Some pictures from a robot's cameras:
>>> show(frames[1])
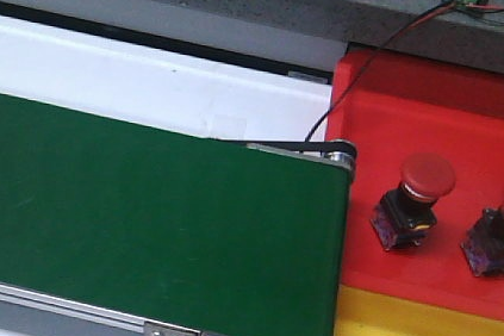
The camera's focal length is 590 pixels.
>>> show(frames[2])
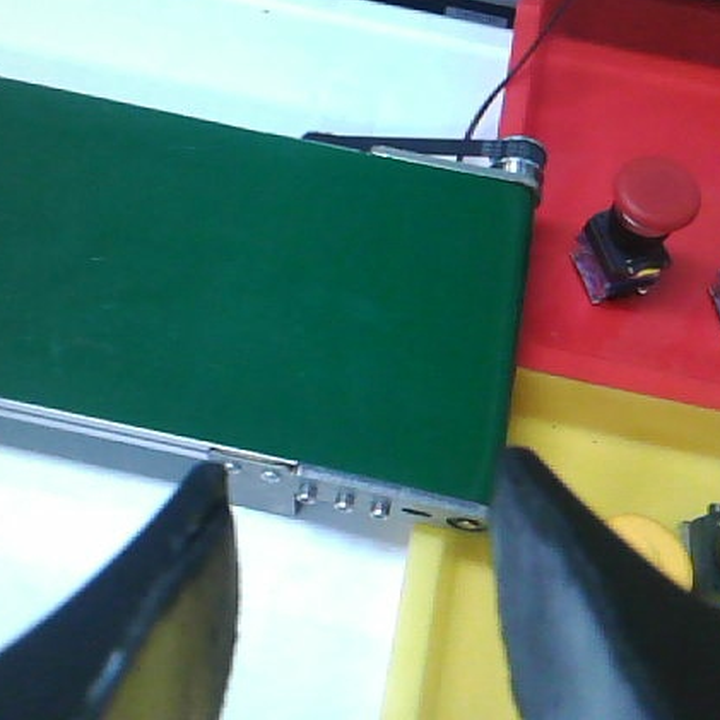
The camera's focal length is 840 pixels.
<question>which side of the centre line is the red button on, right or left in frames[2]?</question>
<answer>right</answer>
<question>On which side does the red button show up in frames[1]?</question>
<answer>right</answer>
